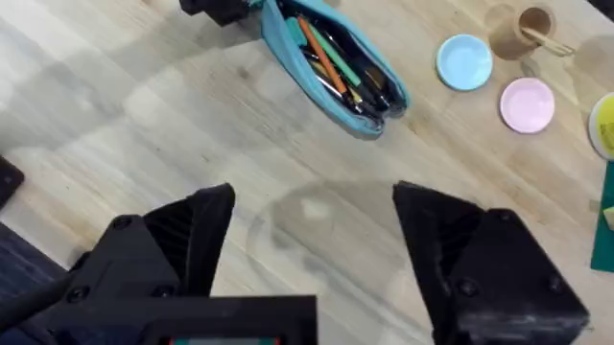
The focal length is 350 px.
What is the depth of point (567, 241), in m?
0.51
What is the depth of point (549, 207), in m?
0.51
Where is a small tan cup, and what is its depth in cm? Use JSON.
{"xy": [523, 33], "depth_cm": 46.5}
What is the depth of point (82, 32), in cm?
48.7
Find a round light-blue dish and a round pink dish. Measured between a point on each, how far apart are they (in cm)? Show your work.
Round light-blue dish: at (463, 54), depth ≈ 50.0 cm
Round pink dish: at (528, 99), depth ≈ 50.5 cm
Difference in the image plane ≈ 11.4 cm
Depth difference = 50.5 - 50.0 = 0.5 cm
Total distance = √(difference in the image plane² + depth difference²) = √(11.4² + 0.5²) = 11.4 cm
